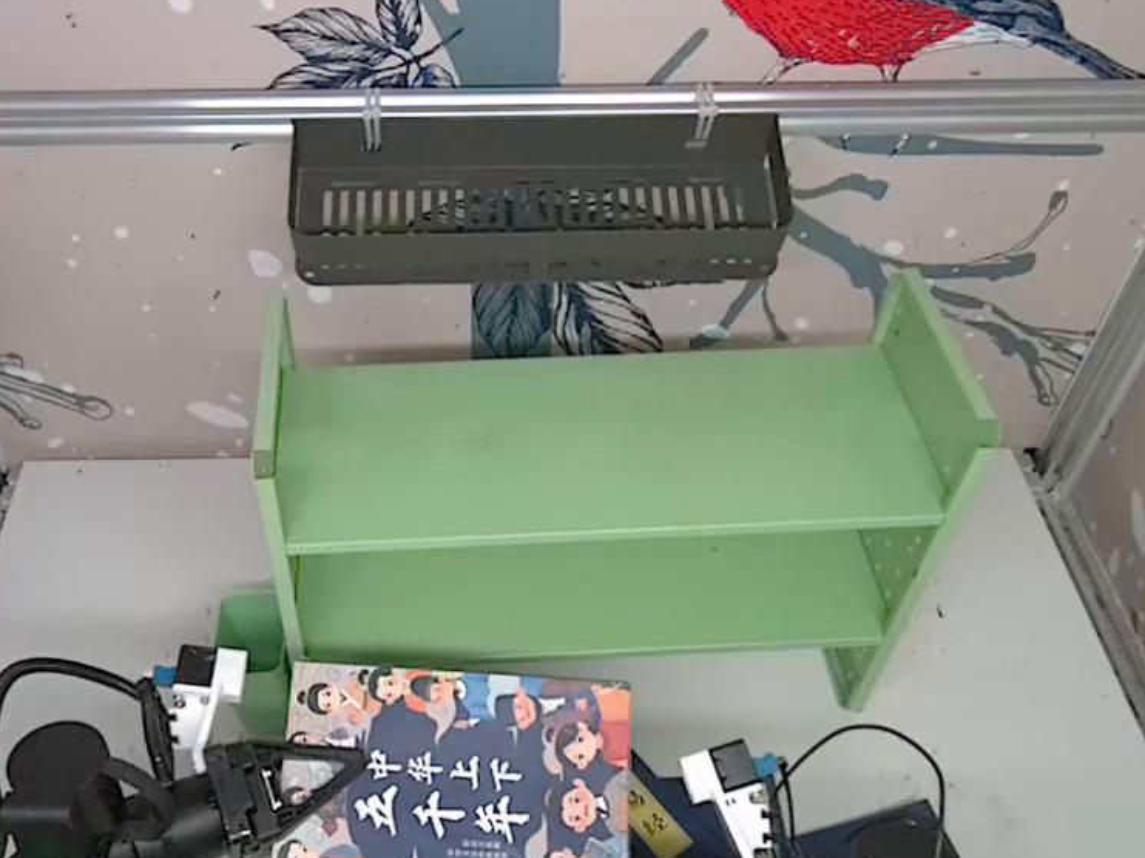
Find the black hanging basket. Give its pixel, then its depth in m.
(375, 201), 0.950 m
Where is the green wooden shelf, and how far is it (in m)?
(627, 503), 0.817 m
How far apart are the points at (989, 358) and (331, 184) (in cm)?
70.0
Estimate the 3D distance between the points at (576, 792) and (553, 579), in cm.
25.1
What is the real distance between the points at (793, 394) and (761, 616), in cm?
18.2
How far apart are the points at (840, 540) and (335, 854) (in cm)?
53.4
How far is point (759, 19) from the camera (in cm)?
92.1
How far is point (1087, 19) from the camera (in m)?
0.910
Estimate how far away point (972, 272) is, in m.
1.092
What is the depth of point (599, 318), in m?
1.146
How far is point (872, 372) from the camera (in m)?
0.925
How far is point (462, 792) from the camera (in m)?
0.752
